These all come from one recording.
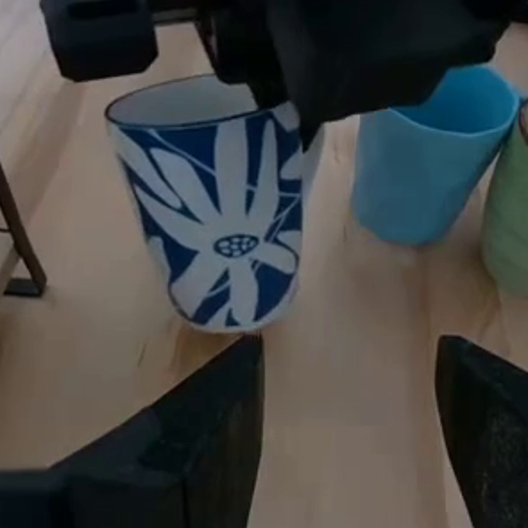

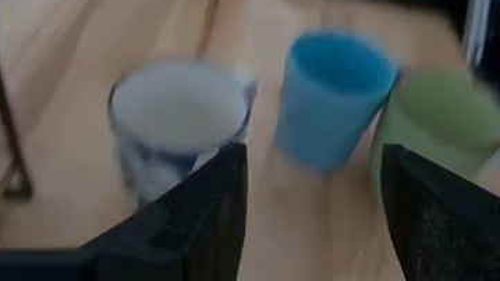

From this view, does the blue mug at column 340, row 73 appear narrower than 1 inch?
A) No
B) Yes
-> A
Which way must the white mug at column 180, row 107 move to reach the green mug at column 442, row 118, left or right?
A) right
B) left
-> A
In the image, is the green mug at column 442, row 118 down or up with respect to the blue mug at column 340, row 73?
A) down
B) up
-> A
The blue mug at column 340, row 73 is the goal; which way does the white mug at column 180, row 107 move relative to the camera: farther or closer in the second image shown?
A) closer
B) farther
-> B
